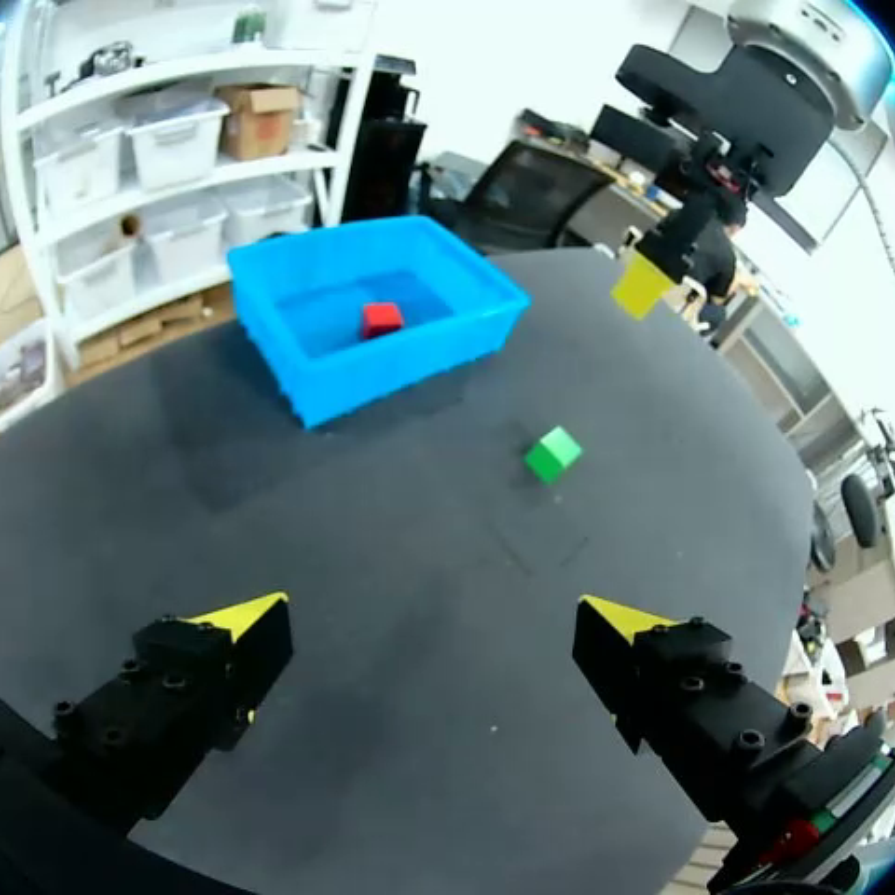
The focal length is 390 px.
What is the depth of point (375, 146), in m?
1.210
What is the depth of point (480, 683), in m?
0.220
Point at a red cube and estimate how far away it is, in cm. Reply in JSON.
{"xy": [381, 316], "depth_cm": 32.5}
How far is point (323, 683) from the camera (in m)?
0.196
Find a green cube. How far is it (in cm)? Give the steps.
Pixel: (554, 452)
Endpoints: (535, 473), (572, 436)
Apparent span = sqrt((572 - 535)**2 + (473 - 436)**2) = 52 px
Physical span ~ 4.4 cm
Distance from the camera = focal length * physical span / apparent span = 390 * 4.4 / 52 = 33.0 cm
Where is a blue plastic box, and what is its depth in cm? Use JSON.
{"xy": [306, 284], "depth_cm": 35.1}
